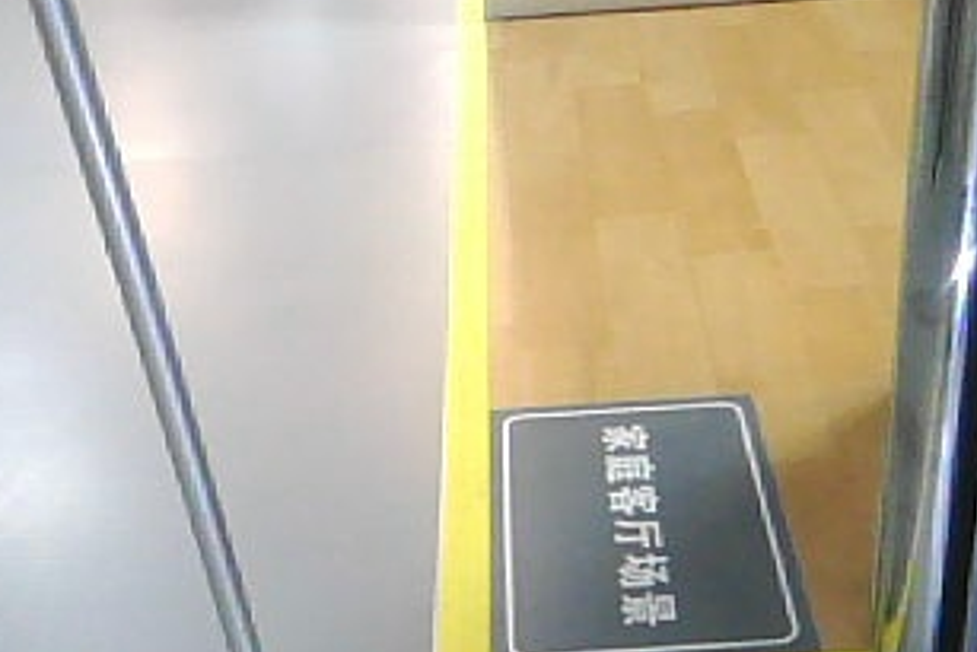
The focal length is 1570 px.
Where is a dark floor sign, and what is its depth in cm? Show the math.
Pixel: (647, 539)
Edges: (497, 541), (783, 524)
Span in the image = √((783 − 497)² + (541 − 524)²) = 287 px
Physical span ≈ 29.5 cm
Distance = focal length × physical span ÷ span in the image = 1570 × 29.5 ÷ 287 = 161.4 cm
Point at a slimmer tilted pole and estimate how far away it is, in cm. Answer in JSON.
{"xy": [135, 284], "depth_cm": 99.7}
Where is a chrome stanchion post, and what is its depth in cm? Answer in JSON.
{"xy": [943, 383], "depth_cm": 95.7}
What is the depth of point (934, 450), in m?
0.987
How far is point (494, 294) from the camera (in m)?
2.070
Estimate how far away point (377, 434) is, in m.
1.809
